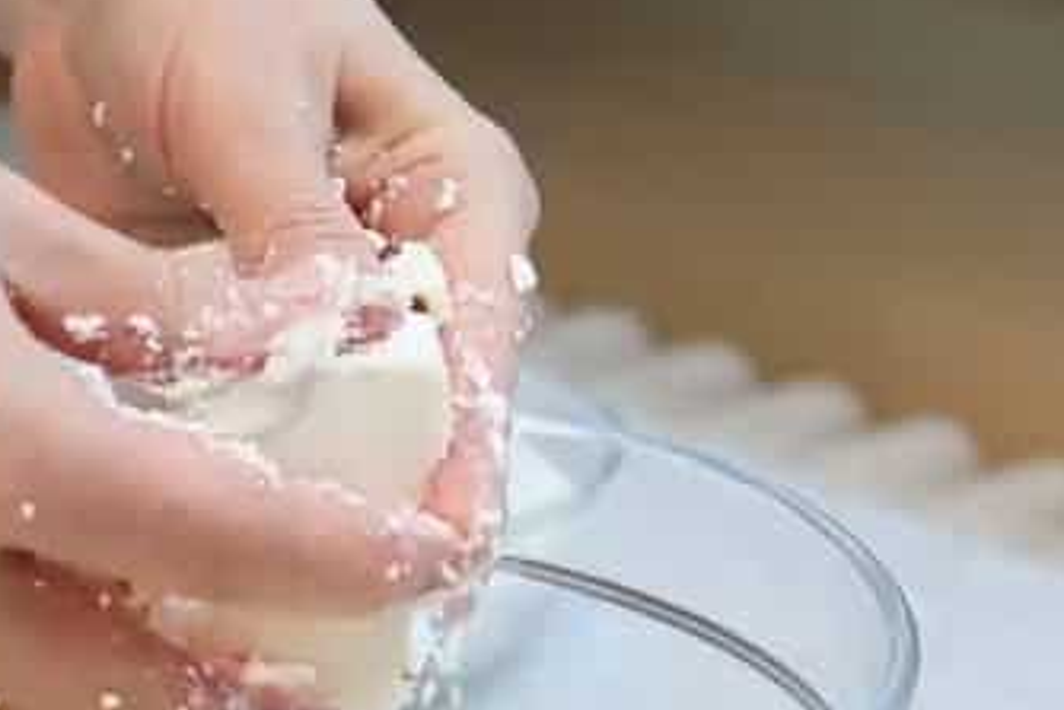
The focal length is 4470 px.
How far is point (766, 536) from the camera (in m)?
0.86
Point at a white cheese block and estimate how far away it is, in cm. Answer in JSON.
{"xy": [352, 450], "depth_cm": 73.6}
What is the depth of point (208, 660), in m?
0.74
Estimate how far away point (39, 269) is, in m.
0.71
